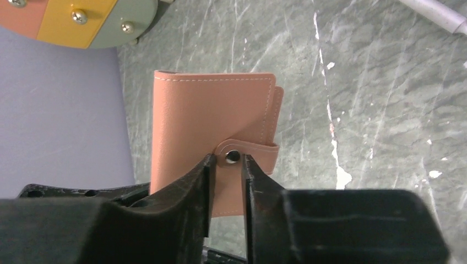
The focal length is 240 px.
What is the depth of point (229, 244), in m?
0.392
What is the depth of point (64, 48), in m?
0.532
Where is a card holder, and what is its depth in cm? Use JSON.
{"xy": [216, 109], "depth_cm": 13.6}
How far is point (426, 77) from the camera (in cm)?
20.9
